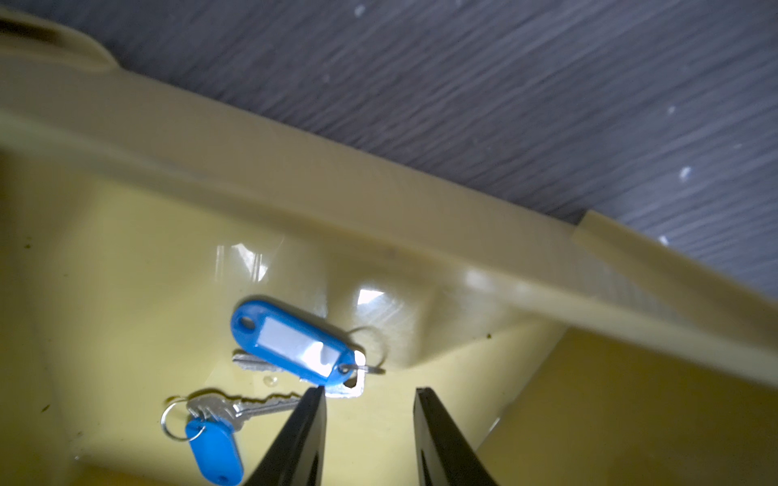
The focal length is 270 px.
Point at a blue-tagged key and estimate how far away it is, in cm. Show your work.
Location: (276, 336)
Endpoints: (233, 314), (351, 374)
Span in the image = sqrt((351 - 233)^2 + (374 - 314)^2) = 132 px
Physical span ≈ 5.0 cm
Distance from the camera = focal length * physical span / span in the image = 270 * 5.0 / 132 = 10.2 cm
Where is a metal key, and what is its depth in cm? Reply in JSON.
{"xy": [233, 410], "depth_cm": 12.3}
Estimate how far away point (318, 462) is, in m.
0.09
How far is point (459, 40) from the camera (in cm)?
6.7
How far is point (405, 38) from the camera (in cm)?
6.8
